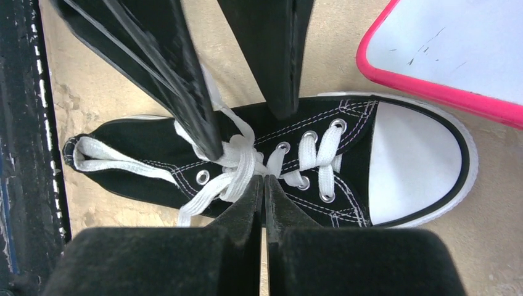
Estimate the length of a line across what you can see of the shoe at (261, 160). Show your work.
Actual size ≈ 23.3 cm
Edges: (65, 160), (477, 160)
Size in the image = 477 - 65 = 412 px
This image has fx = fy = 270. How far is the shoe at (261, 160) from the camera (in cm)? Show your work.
Distance from the camera = focal length × actual size / size in the image = 270 × 23.3 / 412 = 15.3 cm
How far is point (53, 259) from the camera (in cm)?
24.6
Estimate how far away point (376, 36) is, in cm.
14.3
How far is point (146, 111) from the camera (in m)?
0.219
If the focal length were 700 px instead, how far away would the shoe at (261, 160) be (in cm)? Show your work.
Distance from the camera = focal length × actual size / size in the image = 700 × 23.3 / 412 = 39.6 cm
